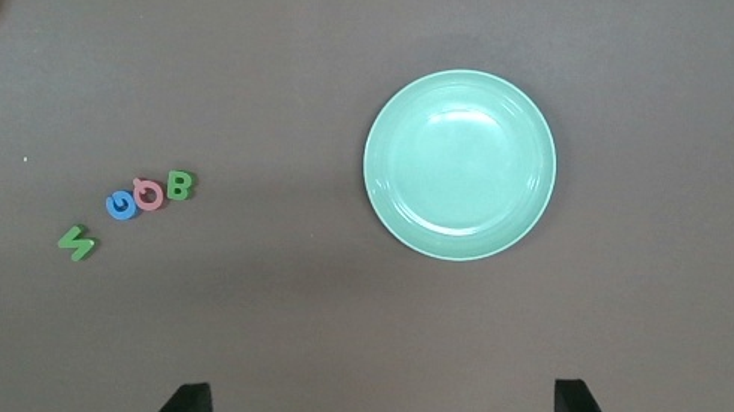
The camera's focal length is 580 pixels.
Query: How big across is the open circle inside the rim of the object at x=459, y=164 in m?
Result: 0.185
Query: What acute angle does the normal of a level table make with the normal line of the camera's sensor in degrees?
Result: 11
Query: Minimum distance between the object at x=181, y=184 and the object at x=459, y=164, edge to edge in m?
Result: 0.182
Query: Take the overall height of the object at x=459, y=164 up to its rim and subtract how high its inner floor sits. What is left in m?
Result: 0.019
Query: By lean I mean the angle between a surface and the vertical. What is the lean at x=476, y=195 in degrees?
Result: 89
